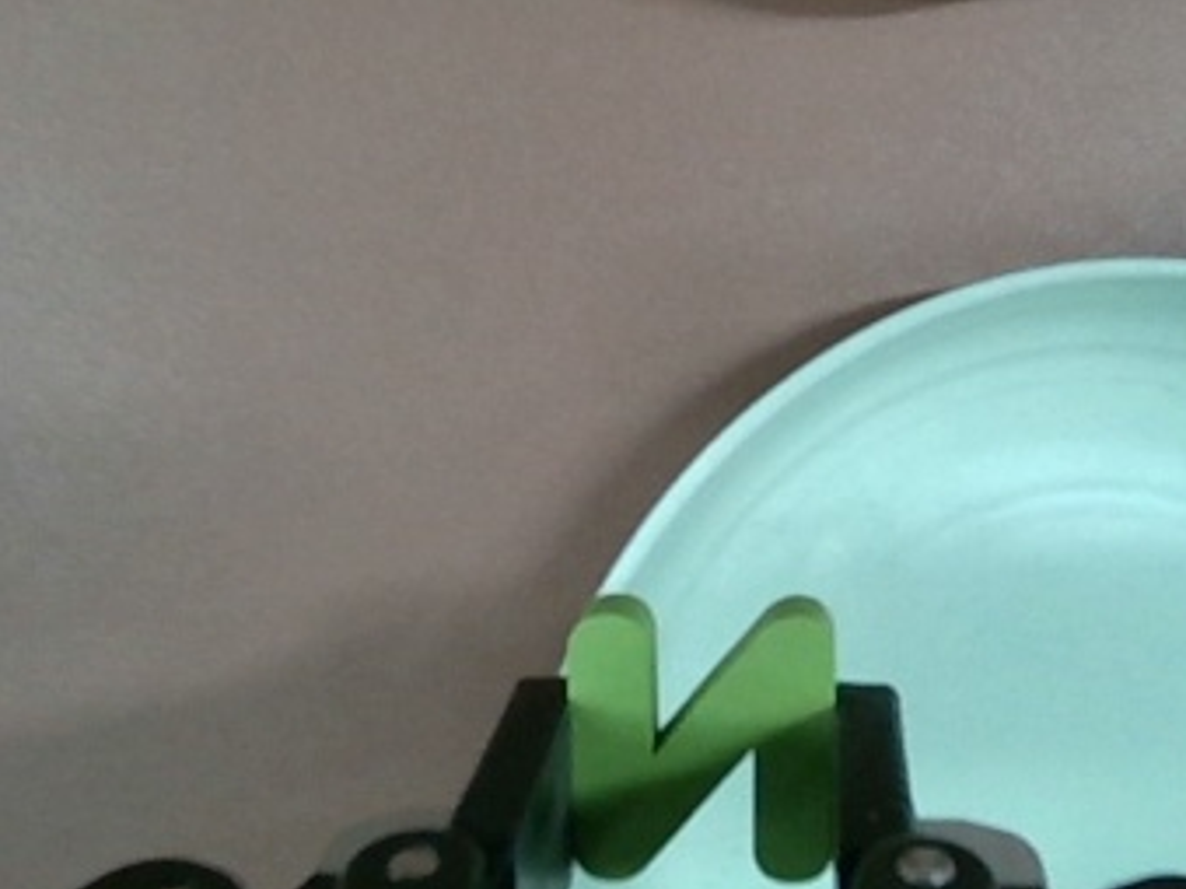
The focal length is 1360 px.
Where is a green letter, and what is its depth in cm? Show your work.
Location: (764, 708)
Edge pixels: (575, 736), (834, 736)
Size in the image = 834 - 575 = 259 px
True size ≈ 2.9 cm
Depth = focal length * true size / size in the image = 1360 * 2.9 / 259 = 15.2 cm
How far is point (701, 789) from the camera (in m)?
0.152
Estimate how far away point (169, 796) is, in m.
0.218
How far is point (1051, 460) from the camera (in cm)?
23.2
